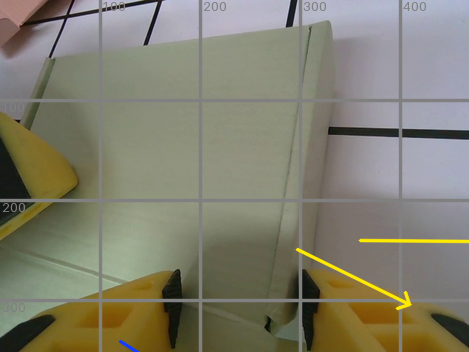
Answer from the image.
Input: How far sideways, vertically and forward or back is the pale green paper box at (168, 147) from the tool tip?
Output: It's 2.8 cm to the left, 3.3 cm up and 4.0 cm forward.
